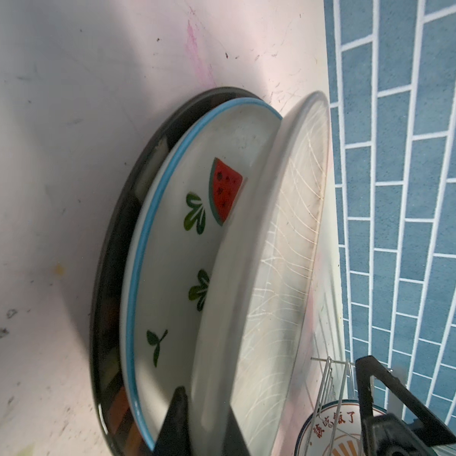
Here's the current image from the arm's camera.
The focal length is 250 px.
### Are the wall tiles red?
No, they're blue.

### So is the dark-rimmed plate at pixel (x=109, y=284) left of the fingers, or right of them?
left

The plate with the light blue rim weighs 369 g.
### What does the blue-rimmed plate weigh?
The blue-rimmed plate weighs 369 g.

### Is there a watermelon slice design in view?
Yes, on a plate.

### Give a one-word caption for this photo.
Dishes

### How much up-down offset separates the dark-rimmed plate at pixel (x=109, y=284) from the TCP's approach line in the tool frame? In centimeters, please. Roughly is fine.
up by 4

